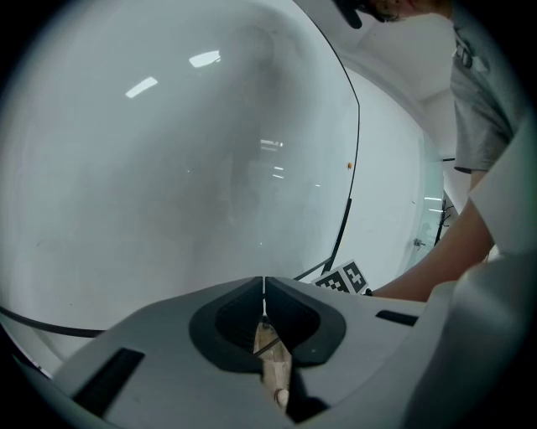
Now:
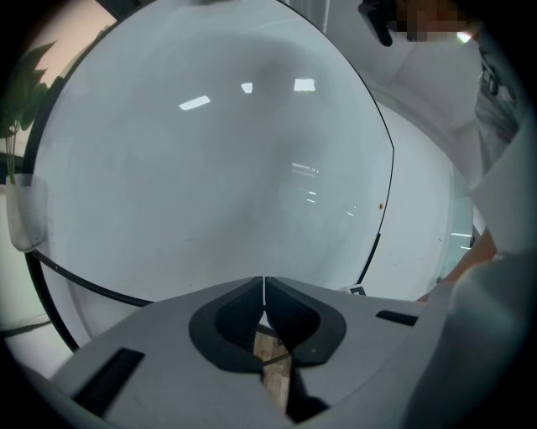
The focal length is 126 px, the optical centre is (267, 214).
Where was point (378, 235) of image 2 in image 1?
[349, 200]
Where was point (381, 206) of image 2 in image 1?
[349, 166]
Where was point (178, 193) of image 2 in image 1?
out of view
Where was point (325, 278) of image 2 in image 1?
[287, 263]
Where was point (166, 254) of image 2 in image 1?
out of view
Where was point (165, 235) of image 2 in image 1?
out of view
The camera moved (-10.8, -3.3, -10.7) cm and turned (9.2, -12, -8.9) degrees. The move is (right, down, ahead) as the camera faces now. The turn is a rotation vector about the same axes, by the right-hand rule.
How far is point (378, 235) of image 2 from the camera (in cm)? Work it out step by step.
Same point in image 1: (349, 200)
Lens distortion: too large to triangulate
Estimated depth ~ 57.1 cm
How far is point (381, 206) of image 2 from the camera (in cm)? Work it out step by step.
Same point in image 1: (349, 166)
Lens distortion: too large to triangulate
Estimated depth ~ 51.0 cm
